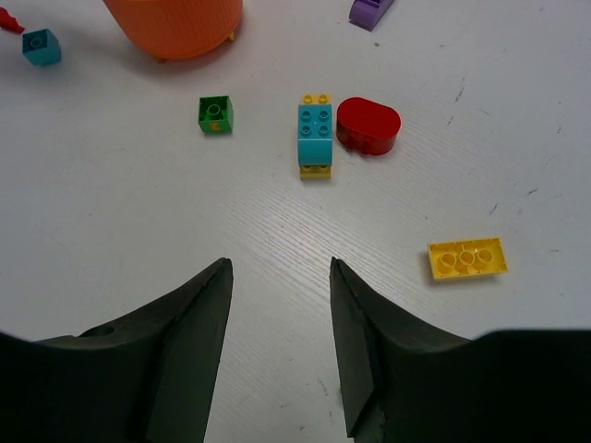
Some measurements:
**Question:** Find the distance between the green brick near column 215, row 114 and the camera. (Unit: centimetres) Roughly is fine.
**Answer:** About 38 cm from the camera.

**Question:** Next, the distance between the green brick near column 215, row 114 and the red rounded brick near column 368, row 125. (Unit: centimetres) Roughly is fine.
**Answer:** Looks like 16 cm.

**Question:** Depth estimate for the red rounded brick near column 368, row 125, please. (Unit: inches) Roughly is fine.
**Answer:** 14 in, roughly.

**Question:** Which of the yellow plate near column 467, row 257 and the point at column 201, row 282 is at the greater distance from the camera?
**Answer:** The yellow plate near column 467, row 257 is farther.

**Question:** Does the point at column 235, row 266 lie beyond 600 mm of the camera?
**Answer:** nope

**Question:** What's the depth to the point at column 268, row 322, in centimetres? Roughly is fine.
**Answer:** The depth is 33 cm.

